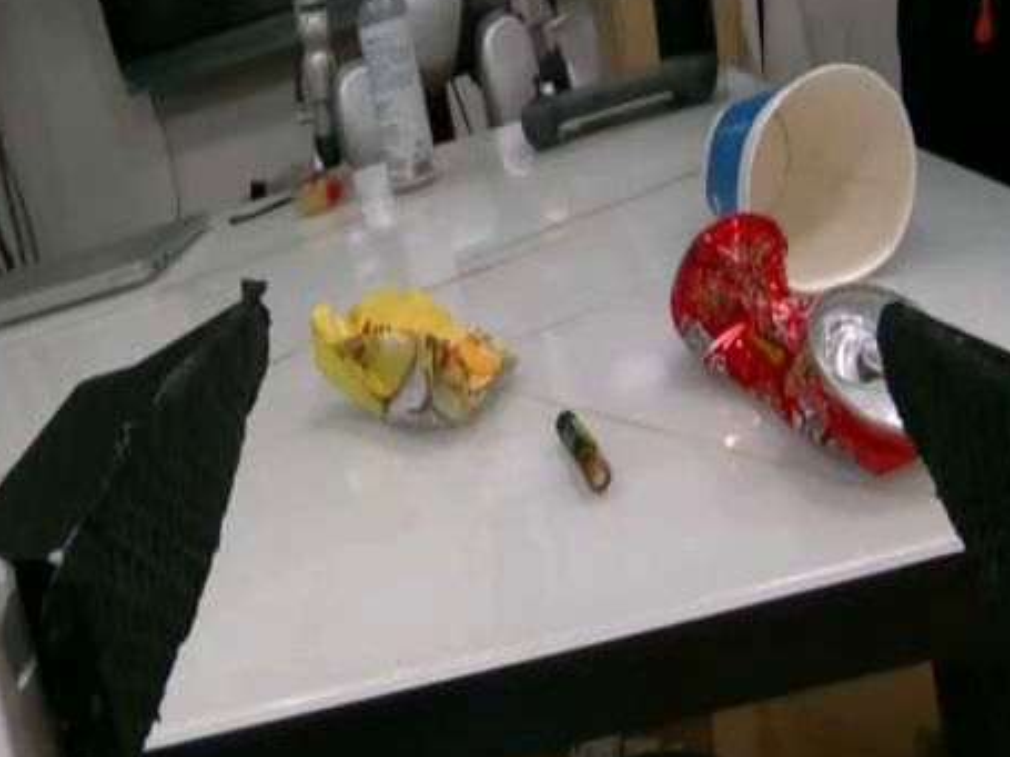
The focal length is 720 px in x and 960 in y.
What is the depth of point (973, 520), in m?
0.097
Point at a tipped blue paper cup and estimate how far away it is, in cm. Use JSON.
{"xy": [829, 163], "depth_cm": 34.5}
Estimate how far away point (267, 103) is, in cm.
246.6
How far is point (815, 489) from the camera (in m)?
0.242
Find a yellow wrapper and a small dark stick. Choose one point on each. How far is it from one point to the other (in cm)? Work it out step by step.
Yellow wrapper: pixel (402, 362), depth ≈ 33.8 cm
Small dark stick: pixel (582, 449), depth ≈ 27.7 cm
Offset in the image plane ≈ 8.0 cm
Depth offset = 33.8 - 27.7 = 6.1 cm
Straight-line distance = √(offset in the image plane² + depth offset²) = √(8.0² + 6.1²) = 10.1 cm
